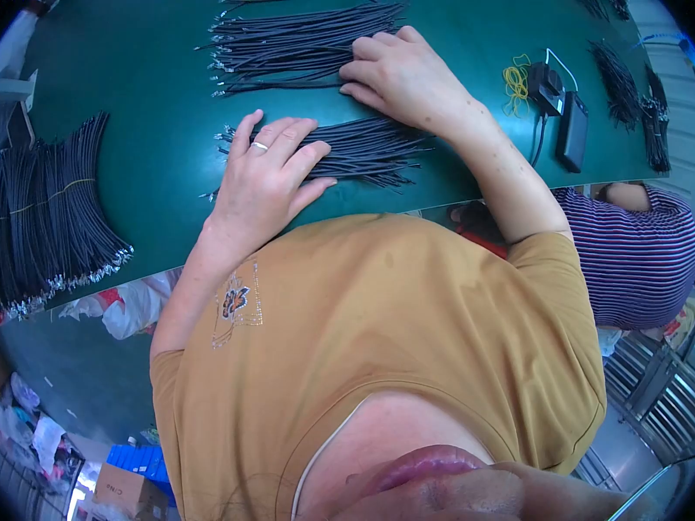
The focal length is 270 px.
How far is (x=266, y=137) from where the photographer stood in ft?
0.76

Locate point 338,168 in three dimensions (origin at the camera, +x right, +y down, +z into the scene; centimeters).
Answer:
(-1.0, -10.0, 27.8)

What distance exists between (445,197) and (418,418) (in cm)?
28.5

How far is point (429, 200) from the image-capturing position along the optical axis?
33.0cm

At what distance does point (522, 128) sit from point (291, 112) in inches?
13.85

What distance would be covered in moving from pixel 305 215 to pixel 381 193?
0.09 meters

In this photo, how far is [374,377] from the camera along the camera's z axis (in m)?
0.15

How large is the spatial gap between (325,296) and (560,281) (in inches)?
9.16

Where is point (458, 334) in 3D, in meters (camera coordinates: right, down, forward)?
(0.076, 0.050, 0.166)

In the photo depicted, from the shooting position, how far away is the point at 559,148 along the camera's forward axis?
344mm

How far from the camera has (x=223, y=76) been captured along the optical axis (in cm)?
22.9

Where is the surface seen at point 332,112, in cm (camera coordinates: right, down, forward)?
(-1.7, -17.3, 27.9)

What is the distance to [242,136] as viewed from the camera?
232 mm

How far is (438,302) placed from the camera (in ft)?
0.60

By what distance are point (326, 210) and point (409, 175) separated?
0.363 ft

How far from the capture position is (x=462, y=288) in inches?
8.08

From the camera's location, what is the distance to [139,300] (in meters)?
0.53

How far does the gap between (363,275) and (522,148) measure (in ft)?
1.17
